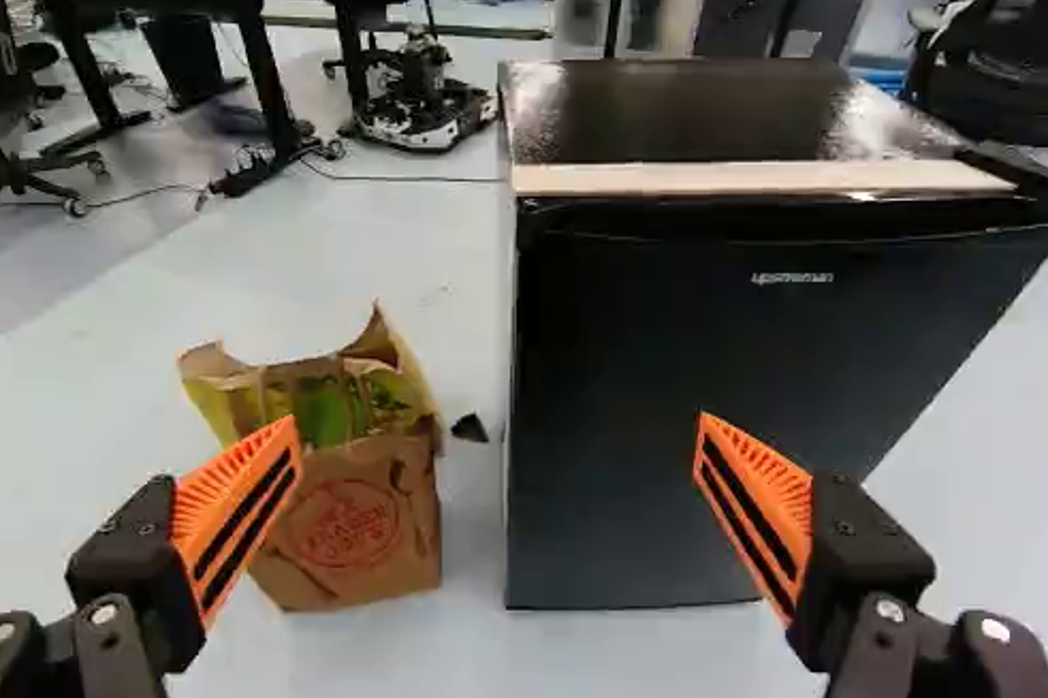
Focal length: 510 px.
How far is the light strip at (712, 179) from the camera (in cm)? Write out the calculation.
True span ≈ 41.4 cm
Opposite edges: (511, 183), (993, 175)
Span in pixels = √((993 - 511)² + (183 - 175)²) = 482 px
Depth = focal length · true span / span in pixels = 510 · 41.4 / 482 = 43.8 cm
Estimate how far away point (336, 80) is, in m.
3.15
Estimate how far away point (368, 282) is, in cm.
157.7
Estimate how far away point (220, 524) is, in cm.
13.3
